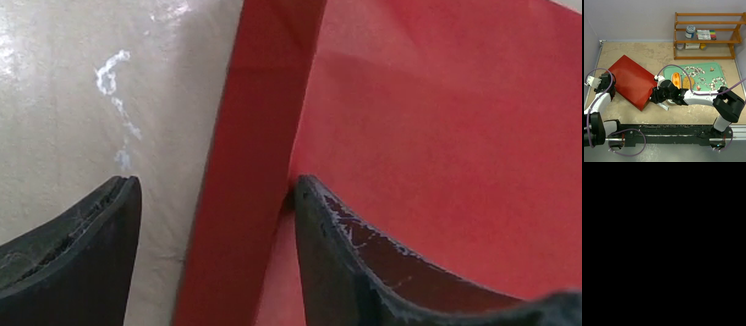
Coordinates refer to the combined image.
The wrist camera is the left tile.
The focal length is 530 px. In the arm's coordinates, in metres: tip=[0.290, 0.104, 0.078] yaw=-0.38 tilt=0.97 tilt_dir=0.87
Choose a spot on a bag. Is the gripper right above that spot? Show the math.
Bag: at (513, 132)
Spot straight below the gripper: (154, 168)
Error right in the image ≈ 0.110 m
Error up in the image ≈ 0.015 m
Image right, in the arm's axes = (cos(yaw), sin(yaw)) = (cos(-0.38), sin(-0.38)) = (0.929, -0.371)
Image up, in the arm's axes = (-sin(yaw), cos(yaw)) = (0.371, 0.929)
Move = error right · image right + error up · image up = 0.110 · (0.929, -0.371) + 0.015 · (0.371, 0.929) = (0.108, -0.027) m
Goal = tip + move = (0.290, 0.104) + (0.108, -0.027) = (0.398, 0.077) m
Distance to move = √(0.108² + (-0.027)²) = 0.111 m
Lined up (within 0.02 m)? 0.111 ≥ 0.02, so no
